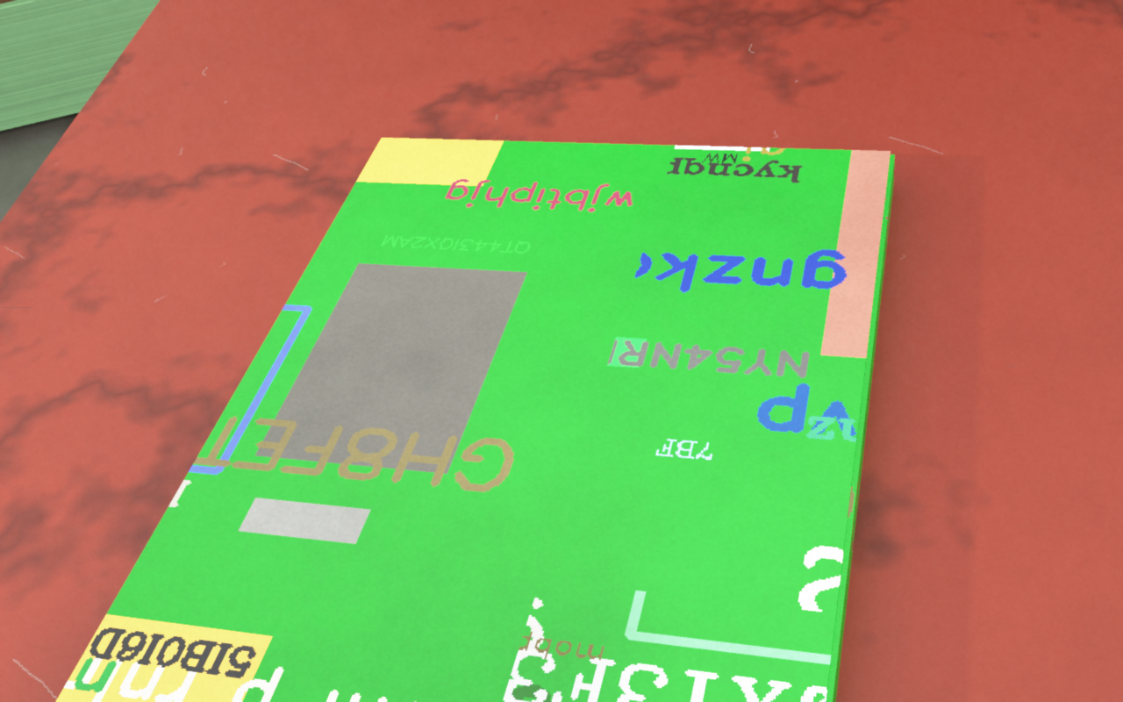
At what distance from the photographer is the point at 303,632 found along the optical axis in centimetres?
24.0

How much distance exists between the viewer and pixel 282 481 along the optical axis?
0.268 meters

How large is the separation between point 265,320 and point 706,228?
0.105 m

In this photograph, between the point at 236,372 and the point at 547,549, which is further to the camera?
the point at 236,372

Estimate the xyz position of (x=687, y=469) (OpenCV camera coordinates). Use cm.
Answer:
(2.4, 2.2, 25.6)

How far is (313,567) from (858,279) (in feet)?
0.419

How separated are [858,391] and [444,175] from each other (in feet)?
0.410

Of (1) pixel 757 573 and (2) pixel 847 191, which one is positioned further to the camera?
(2) pixel 847 191

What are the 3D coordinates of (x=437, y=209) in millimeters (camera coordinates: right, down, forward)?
(-30, -34, 329)

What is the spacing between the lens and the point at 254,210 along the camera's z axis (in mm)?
356

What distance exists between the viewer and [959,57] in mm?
366

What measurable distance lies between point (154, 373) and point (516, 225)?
0.090 meters

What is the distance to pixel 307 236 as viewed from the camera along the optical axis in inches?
13.57

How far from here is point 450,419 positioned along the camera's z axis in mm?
275

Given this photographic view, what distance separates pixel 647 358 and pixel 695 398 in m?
0.016

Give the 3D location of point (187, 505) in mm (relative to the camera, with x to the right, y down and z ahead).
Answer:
(-73, 30, 267)

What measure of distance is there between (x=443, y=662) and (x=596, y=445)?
5.5cm

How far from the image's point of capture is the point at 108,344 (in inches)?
12.72

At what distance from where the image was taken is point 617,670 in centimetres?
22.6

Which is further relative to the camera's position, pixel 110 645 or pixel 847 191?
pixel 847 191

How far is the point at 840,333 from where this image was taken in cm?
27.8
